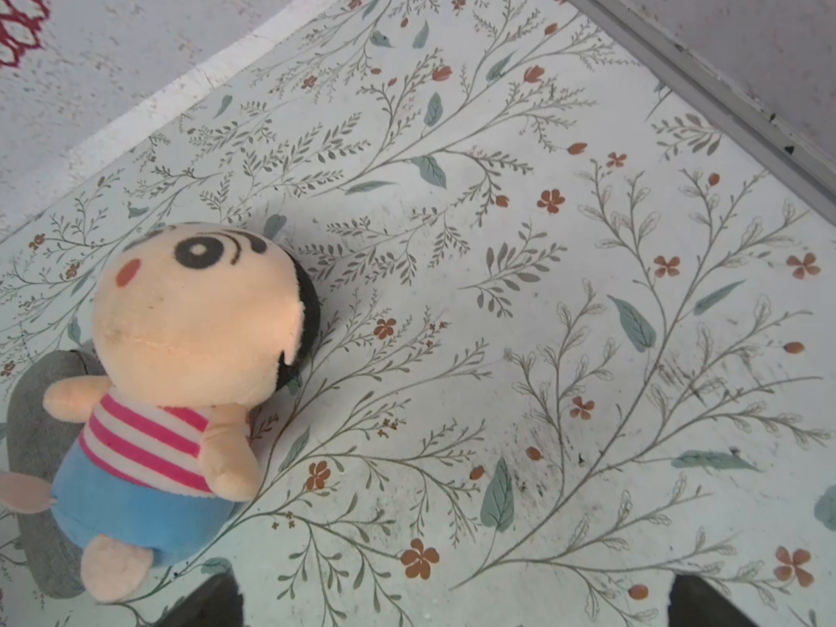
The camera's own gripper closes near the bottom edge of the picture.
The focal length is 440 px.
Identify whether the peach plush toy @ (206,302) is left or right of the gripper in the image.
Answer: left
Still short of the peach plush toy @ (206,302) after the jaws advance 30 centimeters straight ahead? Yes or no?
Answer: no
